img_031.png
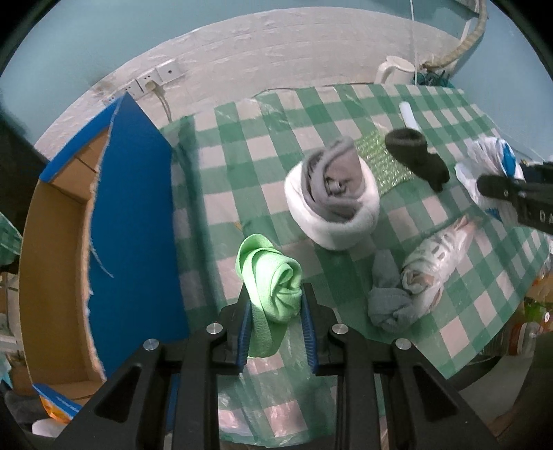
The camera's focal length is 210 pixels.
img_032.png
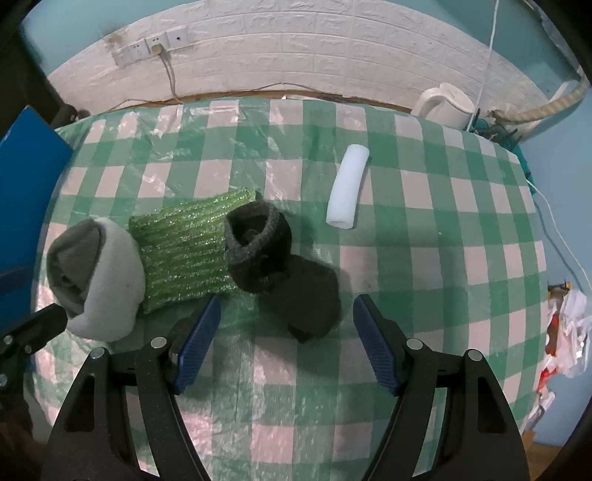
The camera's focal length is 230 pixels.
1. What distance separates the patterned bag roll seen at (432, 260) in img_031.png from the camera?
0.136 m
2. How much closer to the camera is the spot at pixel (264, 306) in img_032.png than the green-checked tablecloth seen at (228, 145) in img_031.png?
0.079 m
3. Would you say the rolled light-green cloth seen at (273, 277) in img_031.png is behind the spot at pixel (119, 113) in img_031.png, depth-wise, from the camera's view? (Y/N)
N
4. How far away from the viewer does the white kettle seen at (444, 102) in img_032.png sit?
0.398 m
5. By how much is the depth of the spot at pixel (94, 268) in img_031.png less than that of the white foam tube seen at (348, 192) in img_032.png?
0.078 m
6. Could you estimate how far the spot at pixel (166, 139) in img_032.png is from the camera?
0.183 m
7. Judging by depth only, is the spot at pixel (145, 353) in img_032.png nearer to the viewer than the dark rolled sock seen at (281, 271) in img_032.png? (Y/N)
Y
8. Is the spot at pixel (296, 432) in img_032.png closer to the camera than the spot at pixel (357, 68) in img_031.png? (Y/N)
Y
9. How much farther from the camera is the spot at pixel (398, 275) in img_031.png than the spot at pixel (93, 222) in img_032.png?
0.054 m
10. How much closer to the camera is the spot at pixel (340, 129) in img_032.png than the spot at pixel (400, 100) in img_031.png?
0.069 m
